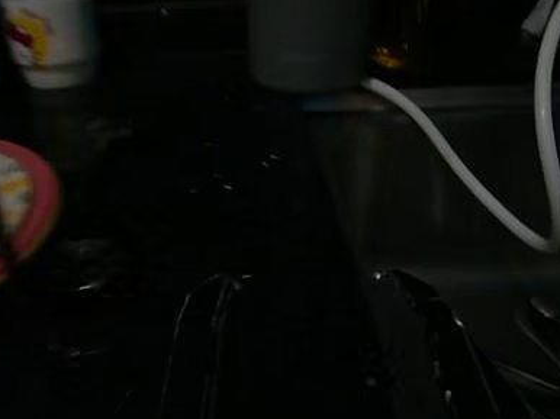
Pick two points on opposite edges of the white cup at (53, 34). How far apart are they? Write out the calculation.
Actual span: about 7.6 cm
Edge pixels: (8, 39), (96, 31)
Apparent span = sqrt((96 - 8)^2 + (39 - 31)^2) = 88 px
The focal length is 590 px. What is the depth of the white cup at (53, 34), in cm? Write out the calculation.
Depth = focal length * actual span / apparent span = 590 * 7.6 / 88 = 51.0 cm
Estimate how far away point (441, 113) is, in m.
0.562
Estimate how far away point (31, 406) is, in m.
0.217
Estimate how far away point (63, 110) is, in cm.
49.2
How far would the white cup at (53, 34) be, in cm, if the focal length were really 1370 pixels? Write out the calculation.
Depth = focal length * actual span / apparent span = 1370 * 7.6 / 88 = 118.3 cm
